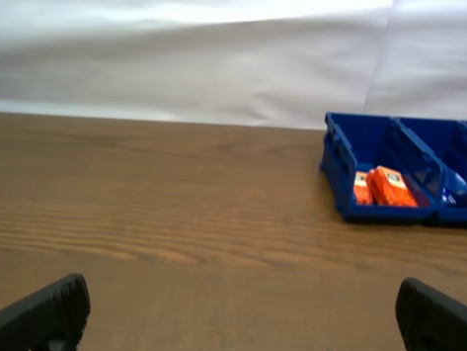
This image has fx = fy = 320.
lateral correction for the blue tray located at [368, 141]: Right.
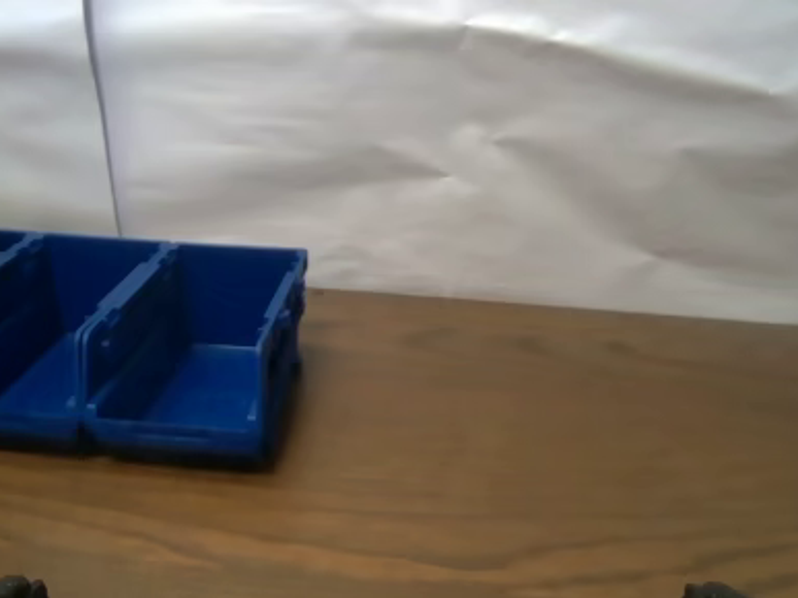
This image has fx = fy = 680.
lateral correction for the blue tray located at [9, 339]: Left.
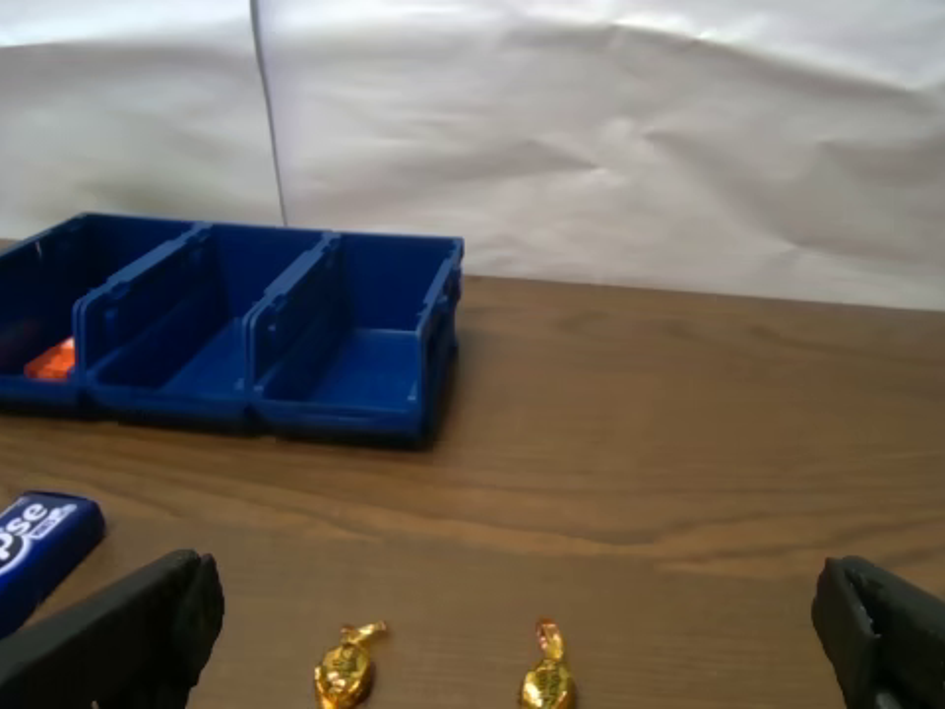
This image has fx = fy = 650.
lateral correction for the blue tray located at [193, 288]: Left.
